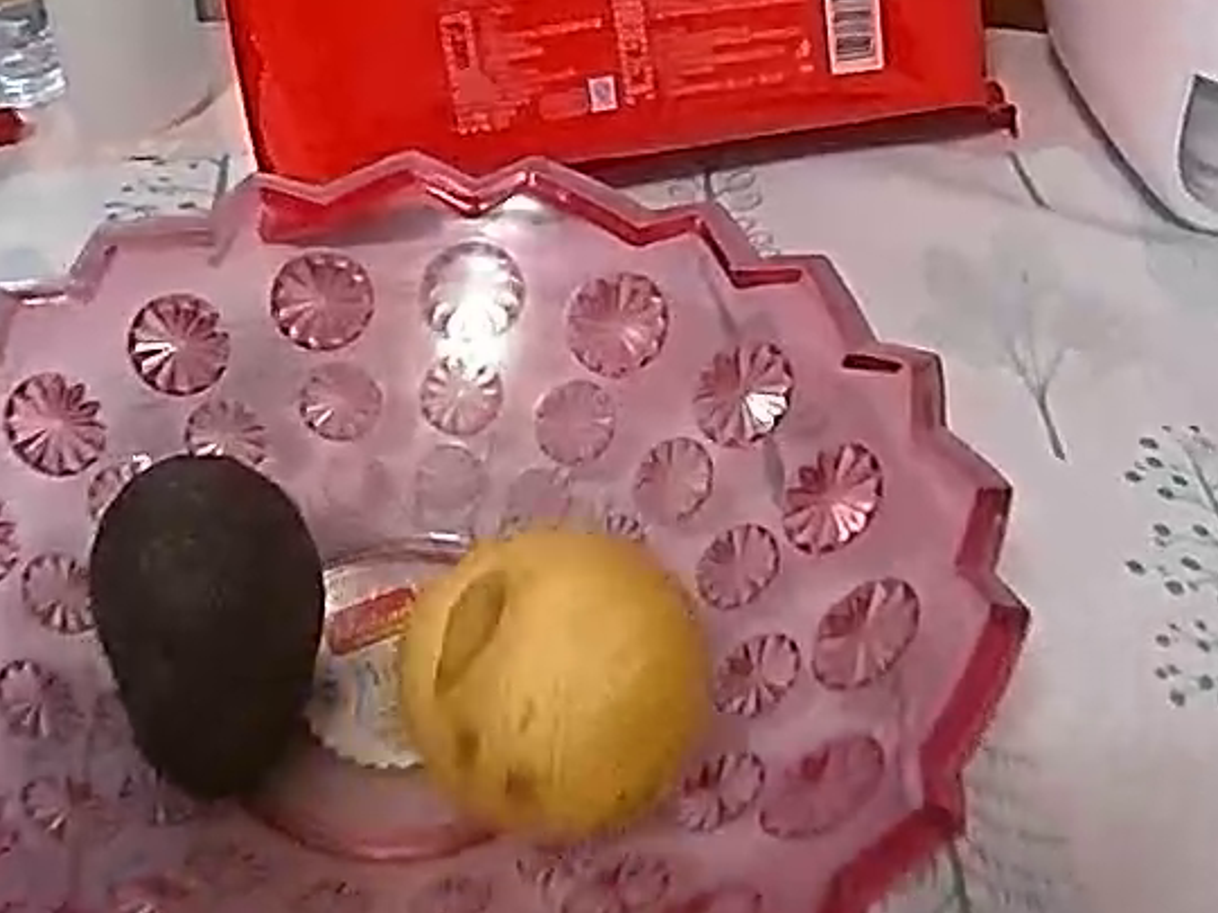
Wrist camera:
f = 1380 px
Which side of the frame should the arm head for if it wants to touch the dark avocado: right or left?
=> Left
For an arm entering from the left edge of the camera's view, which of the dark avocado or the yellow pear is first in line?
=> The dark avocado
